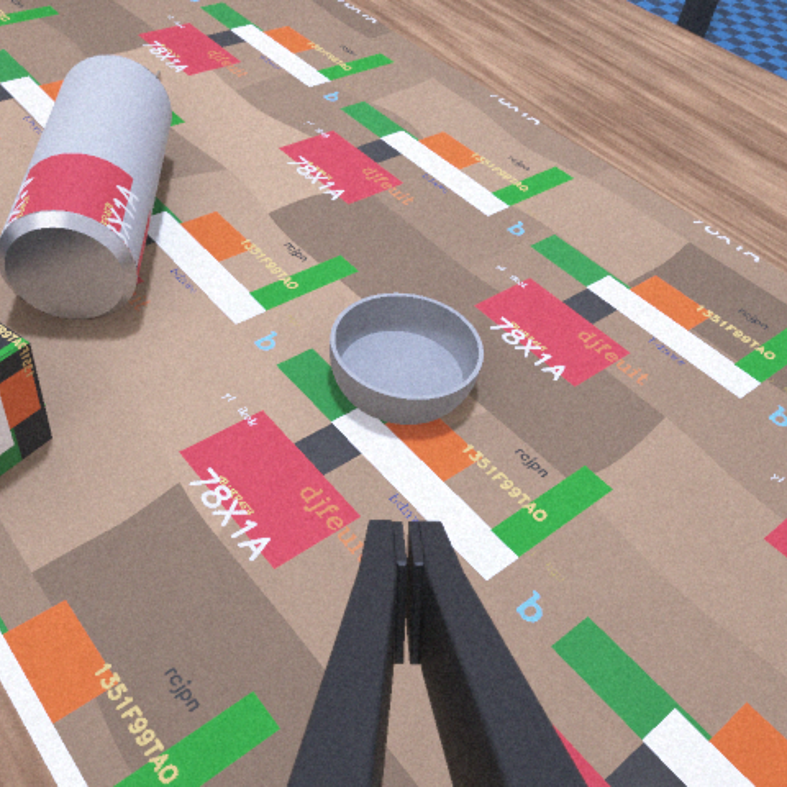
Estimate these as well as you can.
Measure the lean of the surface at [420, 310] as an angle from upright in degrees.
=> 5
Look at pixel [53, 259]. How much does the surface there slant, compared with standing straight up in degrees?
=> 0
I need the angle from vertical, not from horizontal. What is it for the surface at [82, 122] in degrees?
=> 85
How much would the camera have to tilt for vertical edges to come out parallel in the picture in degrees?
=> 46
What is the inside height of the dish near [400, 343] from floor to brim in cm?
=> 1.7
